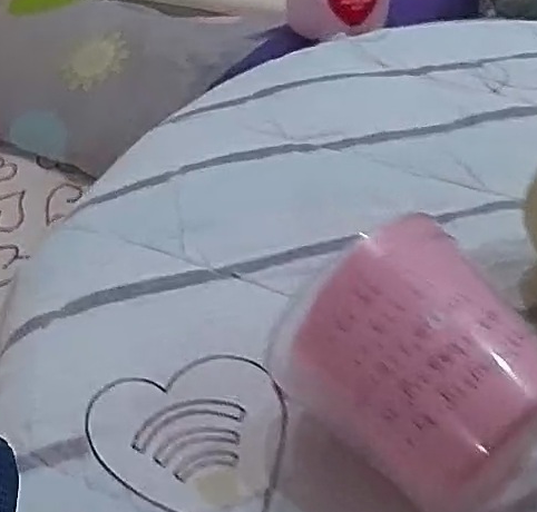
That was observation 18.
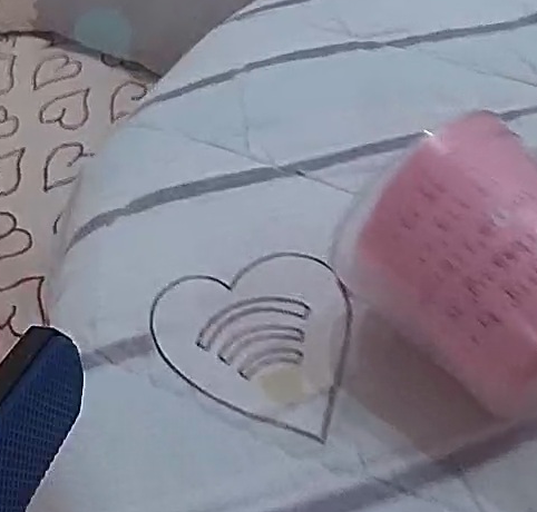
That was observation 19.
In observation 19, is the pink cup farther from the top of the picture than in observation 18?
No
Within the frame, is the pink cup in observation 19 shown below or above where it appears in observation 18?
Above
